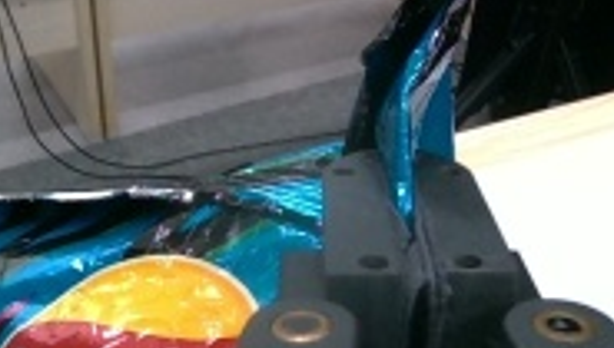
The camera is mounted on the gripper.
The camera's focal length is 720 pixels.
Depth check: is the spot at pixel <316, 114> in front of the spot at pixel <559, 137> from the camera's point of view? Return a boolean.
false
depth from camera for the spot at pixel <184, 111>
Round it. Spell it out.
six feet
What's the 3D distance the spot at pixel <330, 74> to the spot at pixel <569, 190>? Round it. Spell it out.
five feet
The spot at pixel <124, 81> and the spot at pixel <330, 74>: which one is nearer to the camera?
the spot at pixel <124, 81>
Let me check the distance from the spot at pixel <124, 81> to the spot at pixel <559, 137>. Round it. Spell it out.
four feet
